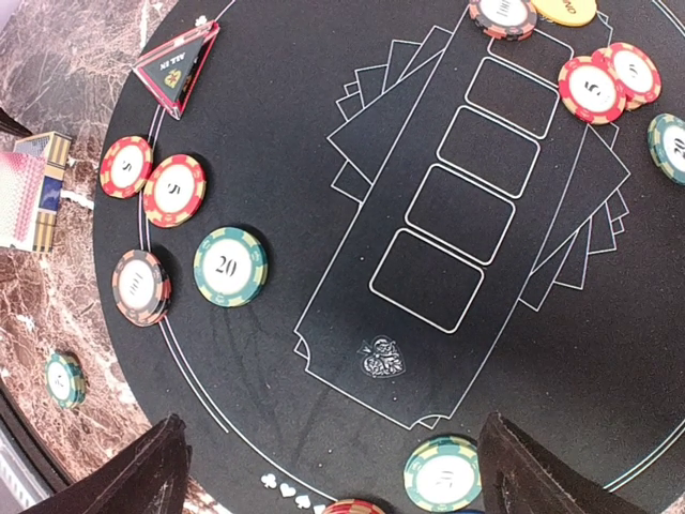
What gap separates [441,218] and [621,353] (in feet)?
0.387

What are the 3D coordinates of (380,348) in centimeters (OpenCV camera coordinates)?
(2.2, 4.2, 16.7)

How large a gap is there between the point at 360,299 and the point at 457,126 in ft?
0.318

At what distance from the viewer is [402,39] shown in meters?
0.175

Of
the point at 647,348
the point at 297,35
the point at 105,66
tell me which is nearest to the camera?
the point at 647,348

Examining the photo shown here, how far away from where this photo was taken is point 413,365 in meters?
0.163

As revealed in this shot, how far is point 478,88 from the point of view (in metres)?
0.165

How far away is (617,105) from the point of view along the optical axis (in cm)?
14.1

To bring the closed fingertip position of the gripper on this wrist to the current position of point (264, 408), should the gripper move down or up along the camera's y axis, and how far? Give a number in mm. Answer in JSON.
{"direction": "down", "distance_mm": 26}

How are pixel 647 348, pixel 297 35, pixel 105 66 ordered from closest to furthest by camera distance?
1. pixel 647 348
2. pixel 297 35
3. pixel 105 66

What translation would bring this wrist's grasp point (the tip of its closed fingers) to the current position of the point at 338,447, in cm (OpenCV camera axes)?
(0.3, 4.3, 7.3)

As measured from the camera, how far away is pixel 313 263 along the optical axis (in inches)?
6.92

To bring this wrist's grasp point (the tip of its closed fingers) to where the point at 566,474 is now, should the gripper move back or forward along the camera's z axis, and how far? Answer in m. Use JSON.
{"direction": "back", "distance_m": 0.035}

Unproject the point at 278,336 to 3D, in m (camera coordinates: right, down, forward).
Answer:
(-0.026, 0.039, 0.177)

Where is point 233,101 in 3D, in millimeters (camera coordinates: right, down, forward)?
(-57, -90, 192)

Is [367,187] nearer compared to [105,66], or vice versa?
[367,187]

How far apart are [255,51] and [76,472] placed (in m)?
0.332

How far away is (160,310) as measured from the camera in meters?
0.184

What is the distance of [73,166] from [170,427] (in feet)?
0.763

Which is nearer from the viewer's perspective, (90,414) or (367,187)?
(367,187)

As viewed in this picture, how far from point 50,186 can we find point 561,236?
12.85 inches

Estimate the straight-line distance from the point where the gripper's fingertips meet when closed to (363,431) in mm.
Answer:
80

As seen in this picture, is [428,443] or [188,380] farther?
[188,380]

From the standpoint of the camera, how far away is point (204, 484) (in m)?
0.180

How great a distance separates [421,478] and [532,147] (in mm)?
170

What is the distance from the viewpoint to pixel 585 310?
0.147 meters

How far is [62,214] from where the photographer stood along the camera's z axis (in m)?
0.221
